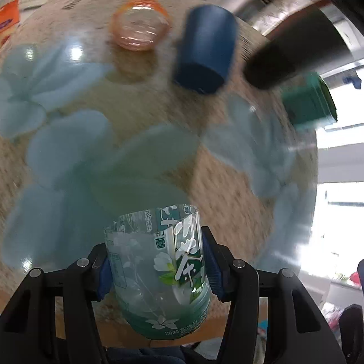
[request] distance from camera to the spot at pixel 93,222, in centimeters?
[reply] Approximately 14 centimeters
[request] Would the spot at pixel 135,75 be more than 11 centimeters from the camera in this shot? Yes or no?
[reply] Yes
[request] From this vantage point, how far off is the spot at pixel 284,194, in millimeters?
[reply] Approximately 251 millimeters
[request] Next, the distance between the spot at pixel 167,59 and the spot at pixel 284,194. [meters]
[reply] Approximately 0.27 meters
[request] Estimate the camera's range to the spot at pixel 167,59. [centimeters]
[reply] Approximately 18 centimeters
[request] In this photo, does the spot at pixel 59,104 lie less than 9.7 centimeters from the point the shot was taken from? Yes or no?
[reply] No
